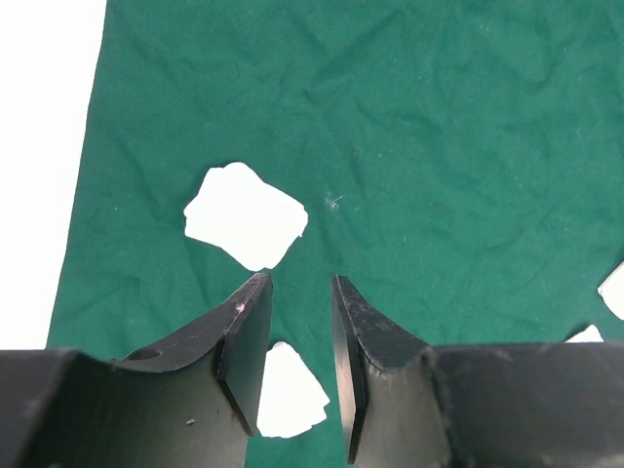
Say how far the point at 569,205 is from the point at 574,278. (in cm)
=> 7.3
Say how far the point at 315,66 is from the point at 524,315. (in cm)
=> 28.0
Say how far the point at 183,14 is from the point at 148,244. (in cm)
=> 13.8
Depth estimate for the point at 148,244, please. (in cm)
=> 24.5
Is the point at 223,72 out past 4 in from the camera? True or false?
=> True.
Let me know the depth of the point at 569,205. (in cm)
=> 32.1
